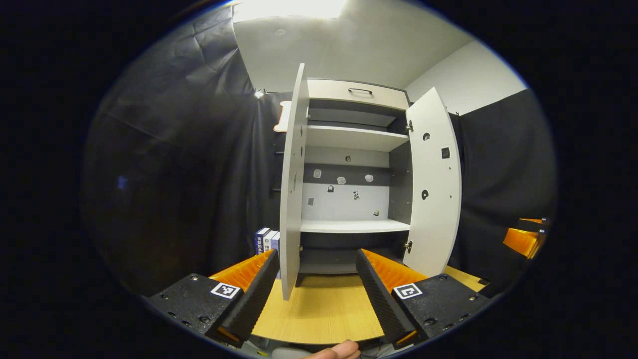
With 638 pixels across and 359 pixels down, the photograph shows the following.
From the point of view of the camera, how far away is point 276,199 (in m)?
1.017

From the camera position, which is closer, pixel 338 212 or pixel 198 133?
pixel 198 133

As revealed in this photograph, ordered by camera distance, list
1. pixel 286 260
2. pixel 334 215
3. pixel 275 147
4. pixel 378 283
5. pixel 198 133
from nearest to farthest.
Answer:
pixel 378 283 → pixel 286 260 → pixel 198 133 → pixel 334 215 → pixel 275 147

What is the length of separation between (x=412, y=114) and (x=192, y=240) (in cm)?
114.5

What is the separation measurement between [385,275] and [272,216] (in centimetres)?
99.5

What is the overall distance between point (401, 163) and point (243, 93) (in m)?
1.071

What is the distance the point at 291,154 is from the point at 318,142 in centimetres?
46.1

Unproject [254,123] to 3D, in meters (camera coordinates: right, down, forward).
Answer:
(-0.477, -0.485, 1.051)

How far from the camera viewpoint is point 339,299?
490 mm

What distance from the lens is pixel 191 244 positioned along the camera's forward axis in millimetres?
472

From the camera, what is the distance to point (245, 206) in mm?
951

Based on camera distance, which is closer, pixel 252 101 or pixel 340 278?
pixel 340 278

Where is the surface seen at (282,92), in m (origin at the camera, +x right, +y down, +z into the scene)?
(-0.295, -0.833, 1.108)

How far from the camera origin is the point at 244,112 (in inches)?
34.87

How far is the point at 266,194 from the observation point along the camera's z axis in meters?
1.015

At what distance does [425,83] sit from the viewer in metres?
1.595

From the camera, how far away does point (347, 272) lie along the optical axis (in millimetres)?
570

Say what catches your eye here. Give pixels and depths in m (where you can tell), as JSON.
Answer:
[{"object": "shoe cabinet", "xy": [356, 94], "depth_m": 0.608}, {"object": "shelves", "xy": [354, 225]}]
